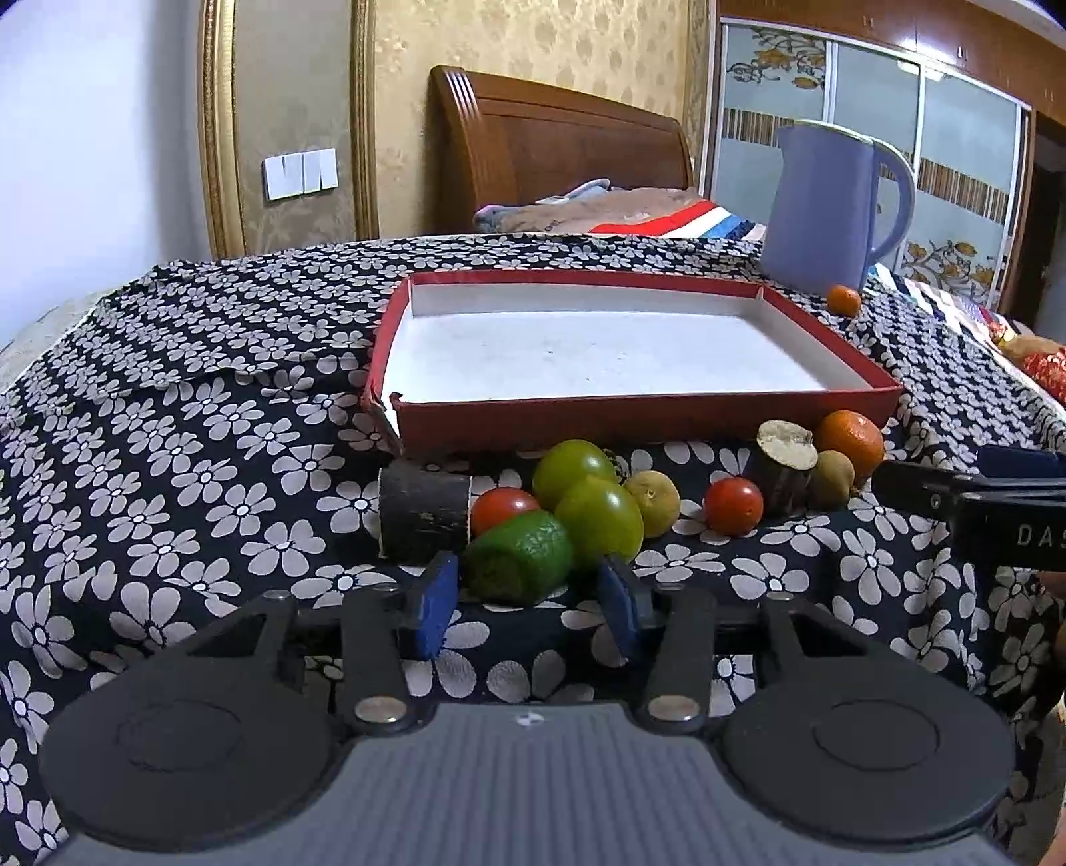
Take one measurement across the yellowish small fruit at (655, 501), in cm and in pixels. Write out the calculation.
Real size ≈ 2.6 cm
Edges: (643, 471), (667, 529)
Apparent size = √((667 - 643)² + (529 - 471)²) = 63 px
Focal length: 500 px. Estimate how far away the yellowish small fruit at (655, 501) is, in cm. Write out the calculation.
Distance = focal length × real size / apparent size = 500 × 2.6 / 63 = 20.6 cm
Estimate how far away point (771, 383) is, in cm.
31.8
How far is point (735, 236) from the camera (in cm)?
169.6
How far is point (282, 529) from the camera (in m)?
0.194
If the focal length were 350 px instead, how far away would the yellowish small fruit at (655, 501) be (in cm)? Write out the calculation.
Distance = focal length × real size / apparent size = 350 × 2.6 / 63 = 14.4 cm
